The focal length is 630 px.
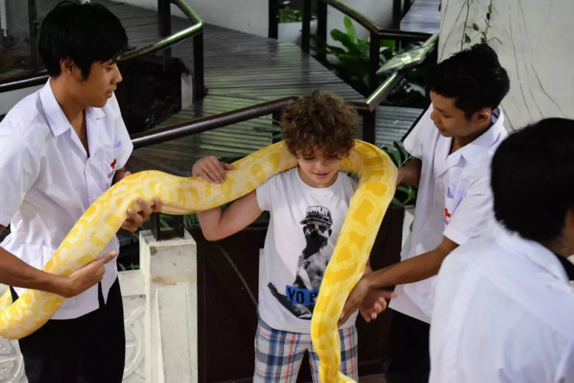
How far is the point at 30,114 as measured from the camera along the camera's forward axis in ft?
5.88

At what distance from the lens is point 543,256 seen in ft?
3.74

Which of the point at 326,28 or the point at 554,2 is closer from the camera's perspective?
the point at 554,2

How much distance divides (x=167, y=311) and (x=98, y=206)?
866 mm

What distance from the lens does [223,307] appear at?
2881mm

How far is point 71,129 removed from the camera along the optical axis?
1.88 meters

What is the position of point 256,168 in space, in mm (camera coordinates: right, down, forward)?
(-104, -77, 2113)

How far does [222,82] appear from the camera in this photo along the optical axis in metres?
6.21

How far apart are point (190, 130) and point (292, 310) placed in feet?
3.17

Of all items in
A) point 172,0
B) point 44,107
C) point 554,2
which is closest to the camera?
point 44,107

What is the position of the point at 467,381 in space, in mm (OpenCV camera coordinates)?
(340, 358, 1179)

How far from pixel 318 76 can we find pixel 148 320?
4106 mm

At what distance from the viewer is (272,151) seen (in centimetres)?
214

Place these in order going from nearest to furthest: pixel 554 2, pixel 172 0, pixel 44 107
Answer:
pixel 44 107 → pixel 554 2 → pixel 172 0

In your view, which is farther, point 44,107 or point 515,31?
point 515,31

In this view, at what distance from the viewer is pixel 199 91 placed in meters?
5.85

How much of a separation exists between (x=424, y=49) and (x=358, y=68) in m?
2.59

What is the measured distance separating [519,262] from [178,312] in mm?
1822

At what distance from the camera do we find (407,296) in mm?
2283

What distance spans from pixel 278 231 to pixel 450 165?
617mm

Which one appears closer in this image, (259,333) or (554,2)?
(259,333)

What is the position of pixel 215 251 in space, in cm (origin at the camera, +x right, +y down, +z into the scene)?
(-32, 27, 279)

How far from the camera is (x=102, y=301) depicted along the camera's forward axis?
211cm
